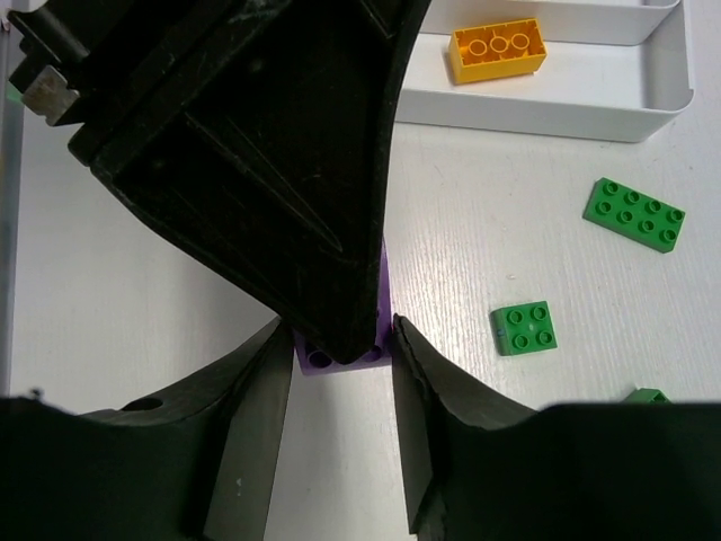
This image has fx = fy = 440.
Prompt: Cutting a strip off one side of this photo to lose the green square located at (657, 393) but keep the small purple studded plastic brick located at (313, 361), which side should I cut, left or right?
1) left
2) right
Response: 2

Prompt: Exchanging the green square with the small purple studded plastic brick located at (313, 361), does the green square travel toward the image's left or right side?
1) right
2) left
Response: 2

Prompt: To touch the small purple studded plastic brick located at (313, 361), would the camera have to travel farther than the green square is from it?
1) yes
2) no
Response: 2

Prompt: If the robot kept only the right half of the image, would the small green brick located at (620, 209) still be visible?
1) no
2) yes
Response: 2

Prompt: If the camera may only move in a straight line, which of the small purple studded plastic brick located at (313, 361) or the green square is the shorter trip to bump?
1) the small purple studded plastic brick
2) the green square
Response: 1

